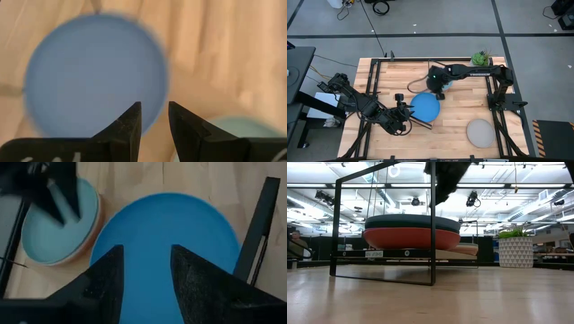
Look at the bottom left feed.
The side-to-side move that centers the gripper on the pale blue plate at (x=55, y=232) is 0.16 metres left.
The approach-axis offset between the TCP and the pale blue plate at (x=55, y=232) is 0.33 metres.
